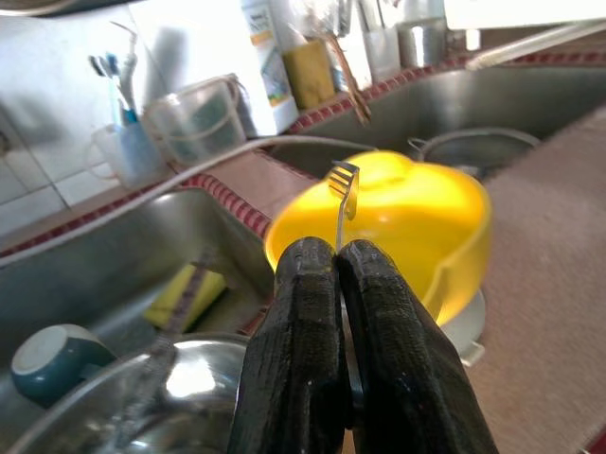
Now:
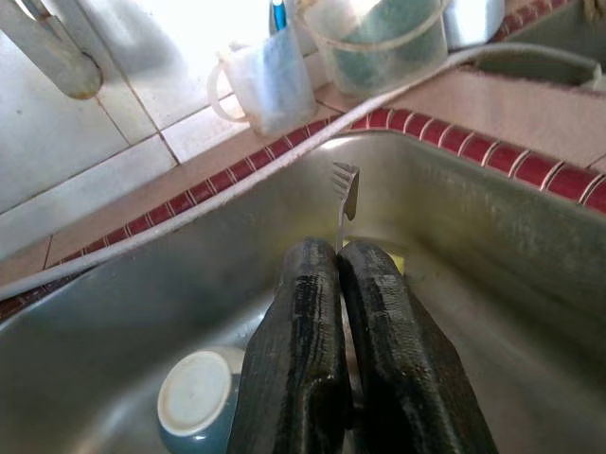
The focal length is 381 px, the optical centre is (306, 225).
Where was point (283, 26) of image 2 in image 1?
[134, 121]
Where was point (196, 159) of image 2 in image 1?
[80, 203]
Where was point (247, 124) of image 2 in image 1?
[117, 181]
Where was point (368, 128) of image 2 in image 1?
[191, 186]
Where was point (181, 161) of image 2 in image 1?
[69, 204]
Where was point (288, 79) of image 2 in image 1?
[139, 153]
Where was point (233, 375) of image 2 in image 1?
[69, 338]
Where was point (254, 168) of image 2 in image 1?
[112, 209]
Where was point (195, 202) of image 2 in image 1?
[67, 230]
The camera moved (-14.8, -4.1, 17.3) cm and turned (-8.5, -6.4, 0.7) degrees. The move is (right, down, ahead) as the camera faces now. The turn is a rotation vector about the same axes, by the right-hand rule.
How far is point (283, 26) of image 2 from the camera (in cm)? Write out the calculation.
Match in image 1: (134, 121)
Lens distortion: small
With the camera's turn undone = (134, 121) rotated by (8.5, 6.4, -0.7) degrees = (174, 65)
Shift in x = 174 − 283 = -109 px
Pixels from centre = 174 − 306 = -132 px
Depth = (focal length × move right − pixels from centre × move ahead) / shift = (381 × (-14.8) − (-132) × 17.3) / (-109) = (-5638.8 − (-2283.6)) / (-109) = -3355.2 / (-109) = 30.8 cm
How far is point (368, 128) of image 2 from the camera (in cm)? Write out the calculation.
Match in image 1: (191, 186)
Lens distortion: small
With the camera's turn undone = (191, 186) rotated by (8.5, 6.4, -0.7) degrees = (233, 131)
Shift in x = 233 − 368 = -135 px
Pixels from centre = 233 − 306 = -73 px
Depth = (focal length × move right − pixels from centre × move ahead) / shift = (381 × (-14.8) − (-73) × 17.3) / (-135) = (-5638.8 − (-1262.9)) / (-135) = -4375.9 / (-135) = 32.4 cm
